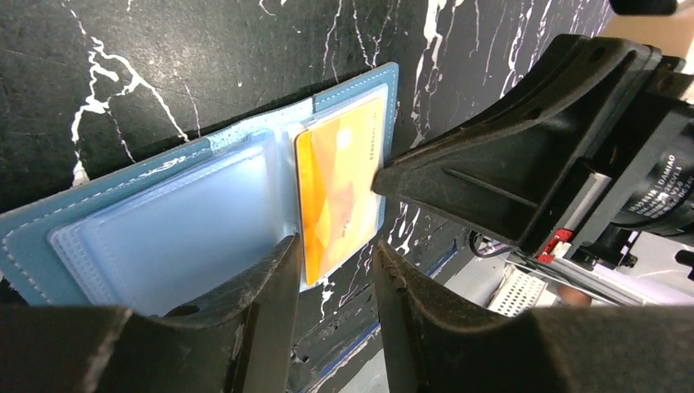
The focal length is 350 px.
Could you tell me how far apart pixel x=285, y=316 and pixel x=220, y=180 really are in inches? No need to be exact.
2 inches
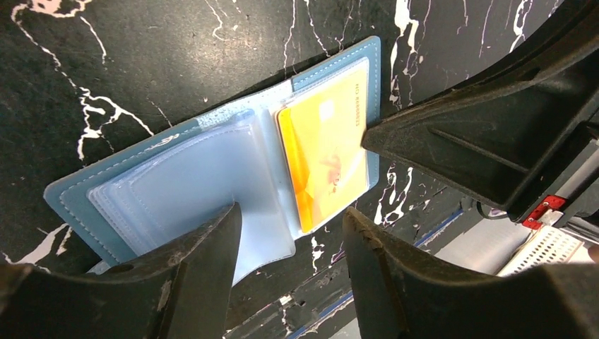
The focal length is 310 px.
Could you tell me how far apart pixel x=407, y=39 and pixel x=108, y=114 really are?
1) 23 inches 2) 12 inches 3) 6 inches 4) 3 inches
3
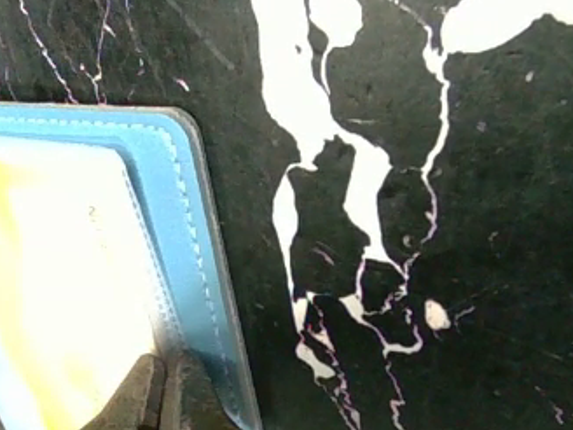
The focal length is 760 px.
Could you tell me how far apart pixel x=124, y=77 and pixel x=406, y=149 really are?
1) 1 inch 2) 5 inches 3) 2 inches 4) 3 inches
3
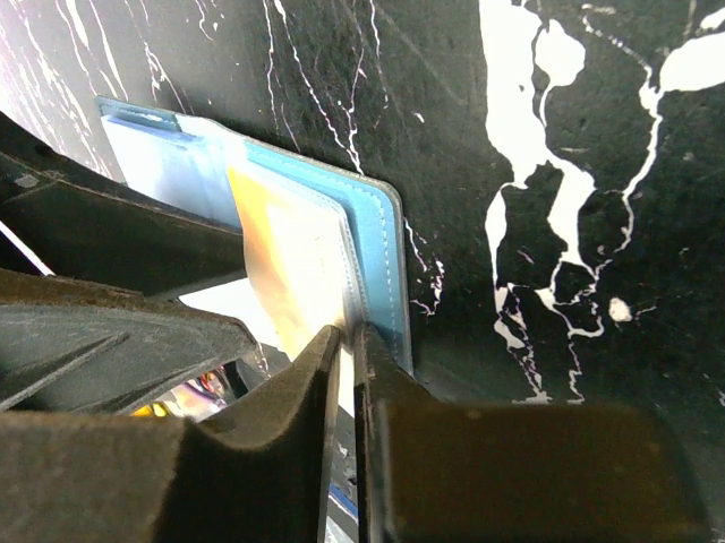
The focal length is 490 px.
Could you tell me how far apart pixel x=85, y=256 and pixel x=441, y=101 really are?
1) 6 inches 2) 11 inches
1
